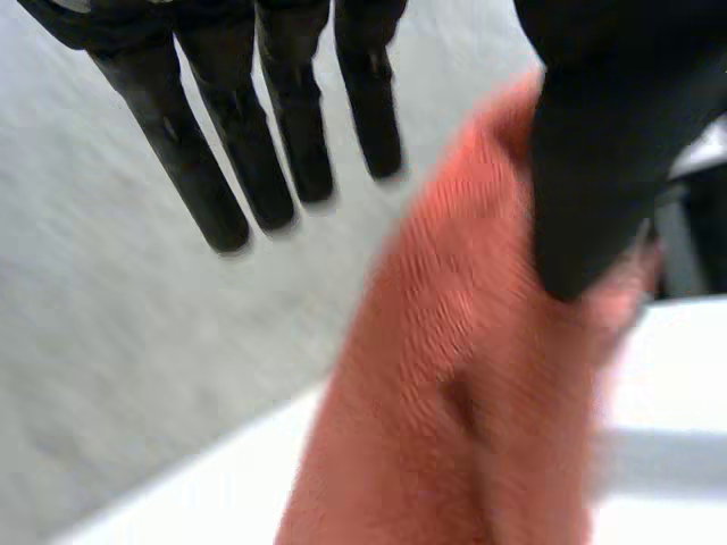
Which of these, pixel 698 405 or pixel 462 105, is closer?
pixel 698 405

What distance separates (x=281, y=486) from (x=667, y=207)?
1.621 meters

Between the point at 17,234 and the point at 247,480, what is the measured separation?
1.307 ft

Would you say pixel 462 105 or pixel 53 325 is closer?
pixel 53 325

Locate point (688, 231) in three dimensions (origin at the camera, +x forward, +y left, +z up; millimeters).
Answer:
(1532, -1124, 157)

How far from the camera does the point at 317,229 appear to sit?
0.823 m

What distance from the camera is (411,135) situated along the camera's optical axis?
105.4cm

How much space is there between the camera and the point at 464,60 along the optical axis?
1.277 metres

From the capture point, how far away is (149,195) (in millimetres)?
632

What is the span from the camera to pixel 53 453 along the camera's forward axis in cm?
51.0

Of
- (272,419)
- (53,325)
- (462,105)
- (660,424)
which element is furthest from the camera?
(462,105)

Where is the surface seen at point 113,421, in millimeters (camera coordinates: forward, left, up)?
(554, 315, -183)

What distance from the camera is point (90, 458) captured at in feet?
1.745

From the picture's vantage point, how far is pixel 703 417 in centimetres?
34.9

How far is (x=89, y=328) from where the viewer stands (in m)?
0.555

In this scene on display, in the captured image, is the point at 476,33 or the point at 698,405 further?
the point at 476,33

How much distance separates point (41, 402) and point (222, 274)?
276 millimetres

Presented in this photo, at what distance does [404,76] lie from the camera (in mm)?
1077

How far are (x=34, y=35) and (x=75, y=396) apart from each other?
0.464 m

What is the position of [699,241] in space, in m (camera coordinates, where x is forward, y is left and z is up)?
(1.578, -1.194, 0.126)

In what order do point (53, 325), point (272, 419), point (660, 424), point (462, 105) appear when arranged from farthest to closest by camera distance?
point (462, 105), point (272, 419), point (53, 325), point (660, 424)

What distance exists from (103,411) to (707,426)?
62.5 centimetres

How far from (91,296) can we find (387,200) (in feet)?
1.948
